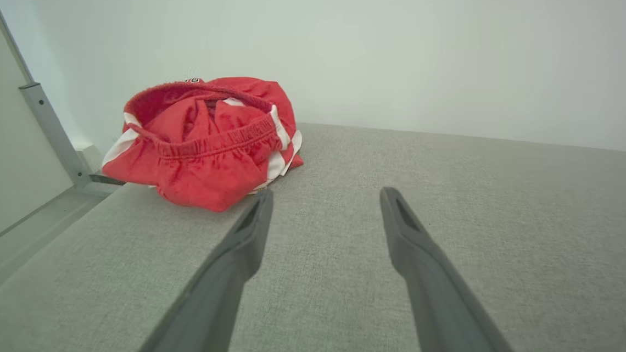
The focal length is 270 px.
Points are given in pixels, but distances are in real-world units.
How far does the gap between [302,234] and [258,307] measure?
7.5 centimetres

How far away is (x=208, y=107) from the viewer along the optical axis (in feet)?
1.03

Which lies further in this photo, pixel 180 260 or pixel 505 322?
pixel 180 260

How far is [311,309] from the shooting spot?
0.19 meters

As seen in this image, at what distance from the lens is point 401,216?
9.1cm

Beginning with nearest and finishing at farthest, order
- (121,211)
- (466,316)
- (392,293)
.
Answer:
(466,316) → (392,293) → (121,211)

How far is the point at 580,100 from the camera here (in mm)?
527

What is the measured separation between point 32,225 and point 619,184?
125.1cm

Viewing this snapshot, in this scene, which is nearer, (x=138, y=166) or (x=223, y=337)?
(x=223, y=337)

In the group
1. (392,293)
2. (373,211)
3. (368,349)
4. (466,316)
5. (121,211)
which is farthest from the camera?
(121,211)

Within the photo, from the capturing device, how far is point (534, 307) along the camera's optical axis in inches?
7.06

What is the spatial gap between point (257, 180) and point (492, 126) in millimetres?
577

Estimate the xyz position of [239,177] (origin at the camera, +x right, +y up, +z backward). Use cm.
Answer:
(-6.8, -0.2, -25.5)

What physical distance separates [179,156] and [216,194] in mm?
47

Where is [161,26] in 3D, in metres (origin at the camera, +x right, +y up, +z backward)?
(-0.358, 0.354, -0.650)

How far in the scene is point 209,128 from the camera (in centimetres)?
28.1

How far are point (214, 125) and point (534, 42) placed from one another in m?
0.62

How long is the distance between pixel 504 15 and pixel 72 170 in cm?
113.1

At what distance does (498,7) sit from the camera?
491 millimetres

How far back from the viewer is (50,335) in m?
0.19

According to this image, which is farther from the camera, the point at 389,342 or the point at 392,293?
the point at 392,293

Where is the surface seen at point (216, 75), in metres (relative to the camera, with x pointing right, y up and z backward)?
(-0.237, 0.247, -0.676)

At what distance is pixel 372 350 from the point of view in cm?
16.8
